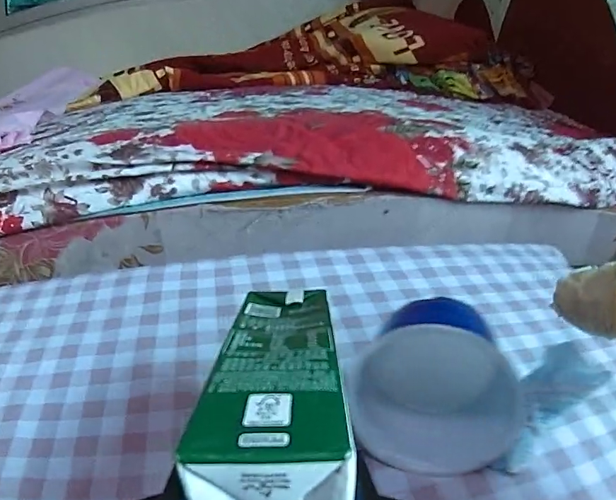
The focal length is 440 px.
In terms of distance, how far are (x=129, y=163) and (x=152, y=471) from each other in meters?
0.321

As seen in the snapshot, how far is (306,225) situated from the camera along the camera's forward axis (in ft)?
1.483

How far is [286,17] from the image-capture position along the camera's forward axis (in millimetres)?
1667

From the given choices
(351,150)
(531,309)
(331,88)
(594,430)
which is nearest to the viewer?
(594,430)

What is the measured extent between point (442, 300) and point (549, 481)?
0.115 meters

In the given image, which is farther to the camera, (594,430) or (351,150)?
(351,150)

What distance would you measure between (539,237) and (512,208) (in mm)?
68

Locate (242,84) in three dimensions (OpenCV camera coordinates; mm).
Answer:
(-167, -462, 1123)

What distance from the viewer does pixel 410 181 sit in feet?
1.511

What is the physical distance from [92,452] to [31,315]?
0.553ft

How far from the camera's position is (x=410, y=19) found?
1.258m

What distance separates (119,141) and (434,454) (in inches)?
17.46

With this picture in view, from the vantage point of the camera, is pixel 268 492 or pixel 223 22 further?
pixel 223 22

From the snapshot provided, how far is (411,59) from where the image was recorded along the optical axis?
1178 millimetres

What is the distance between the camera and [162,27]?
1.566m

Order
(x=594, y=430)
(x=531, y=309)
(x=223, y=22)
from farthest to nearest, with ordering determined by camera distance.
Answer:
1. (x=223, y=22)
2. (x=531, y=309)
3. (x=594, y=430)

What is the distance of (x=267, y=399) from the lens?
98 mm

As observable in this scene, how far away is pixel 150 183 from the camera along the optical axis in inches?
16.43

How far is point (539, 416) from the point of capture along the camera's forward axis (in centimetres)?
22.1

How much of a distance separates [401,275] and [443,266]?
1.85 inches

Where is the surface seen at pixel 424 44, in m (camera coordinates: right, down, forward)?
(0.348, -0.627, 1.157)

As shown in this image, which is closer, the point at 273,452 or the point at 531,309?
the point at 273,452

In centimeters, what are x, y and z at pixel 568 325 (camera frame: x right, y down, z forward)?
(21.5, 4.9, 30.6)
